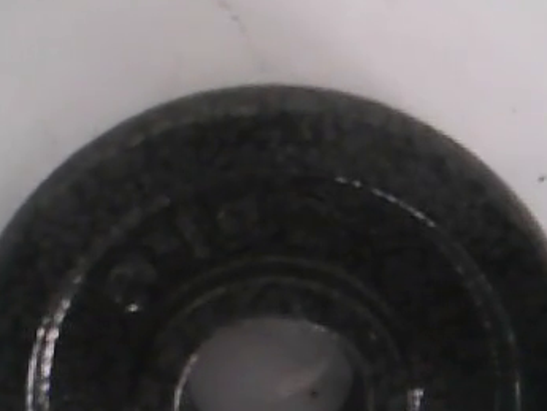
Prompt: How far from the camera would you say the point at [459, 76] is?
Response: Estimated at 12 centimeters.

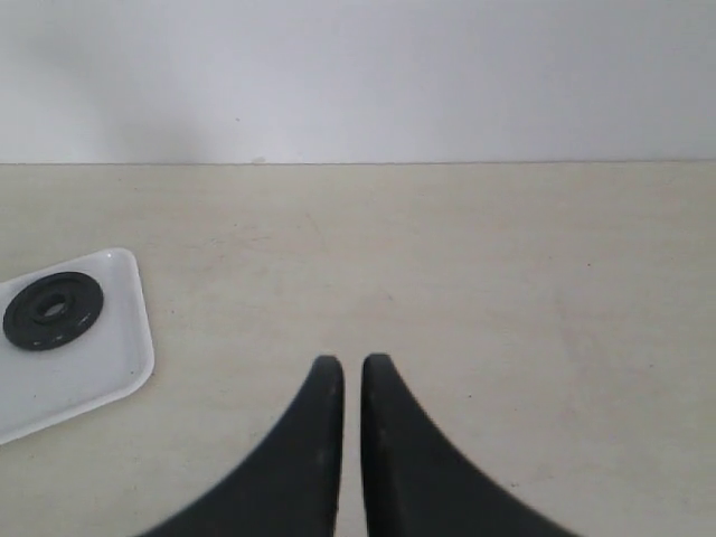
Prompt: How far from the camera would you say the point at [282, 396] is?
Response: Estimated at 47 centimeters.

